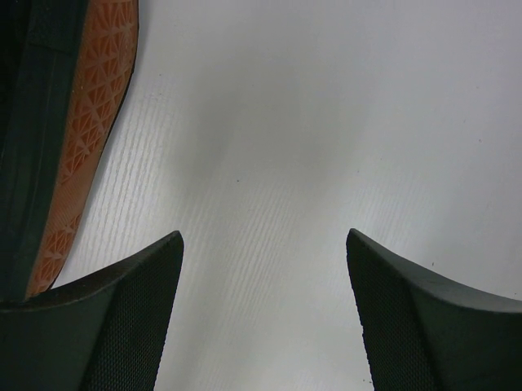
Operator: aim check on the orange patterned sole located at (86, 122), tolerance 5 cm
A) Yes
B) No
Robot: B)
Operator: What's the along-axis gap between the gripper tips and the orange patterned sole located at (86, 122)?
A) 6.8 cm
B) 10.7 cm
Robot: A)
